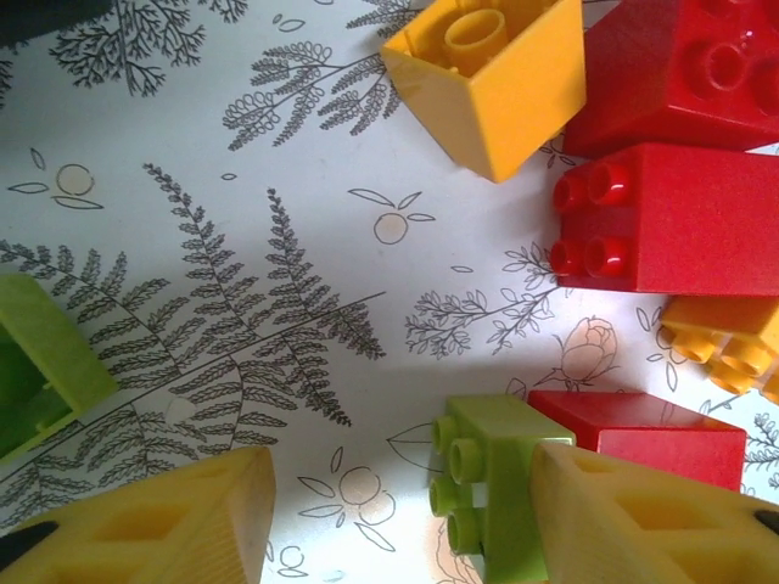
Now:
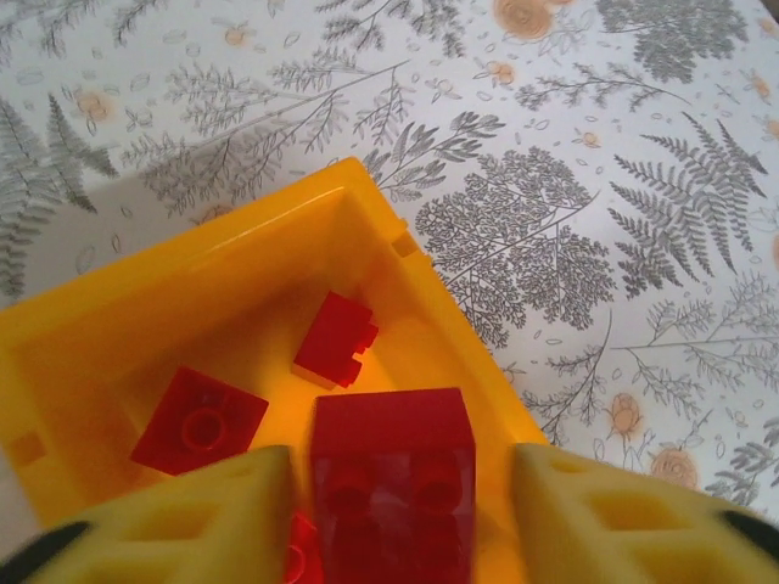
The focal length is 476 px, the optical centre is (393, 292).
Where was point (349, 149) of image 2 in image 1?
out of view
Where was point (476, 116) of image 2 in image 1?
out of view
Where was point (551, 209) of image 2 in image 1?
out of view
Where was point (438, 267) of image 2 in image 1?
out of view
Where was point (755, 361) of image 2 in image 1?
out of view
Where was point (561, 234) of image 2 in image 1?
out of view
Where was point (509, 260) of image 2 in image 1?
out of view
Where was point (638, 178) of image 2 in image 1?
out of view
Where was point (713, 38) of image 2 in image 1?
out of view
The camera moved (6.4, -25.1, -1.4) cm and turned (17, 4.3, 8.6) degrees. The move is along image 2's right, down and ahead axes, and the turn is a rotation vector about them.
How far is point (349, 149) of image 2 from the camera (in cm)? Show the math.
Same point in image 1: out of view, so can't triangulate
Depth ≈ 24.5 cm
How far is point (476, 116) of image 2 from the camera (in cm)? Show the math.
Same point in image 1: out of view, so can't triangulate
Depth ≈ 27.0 cm
